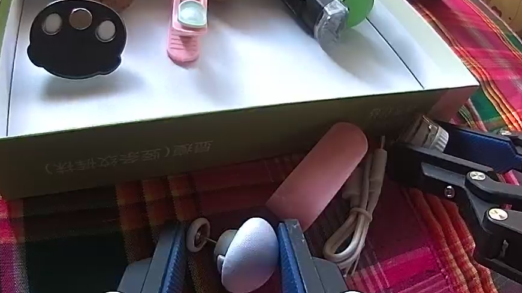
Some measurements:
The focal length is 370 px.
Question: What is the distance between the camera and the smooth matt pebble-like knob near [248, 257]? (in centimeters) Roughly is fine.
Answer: 11

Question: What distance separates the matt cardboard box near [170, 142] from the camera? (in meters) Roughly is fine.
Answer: 0.12

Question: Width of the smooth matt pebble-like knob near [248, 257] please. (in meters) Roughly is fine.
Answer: 0.02

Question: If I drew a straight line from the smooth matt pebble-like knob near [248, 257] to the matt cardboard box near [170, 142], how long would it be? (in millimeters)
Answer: 46

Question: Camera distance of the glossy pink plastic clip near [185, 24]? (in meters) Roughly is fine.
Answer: 0.17

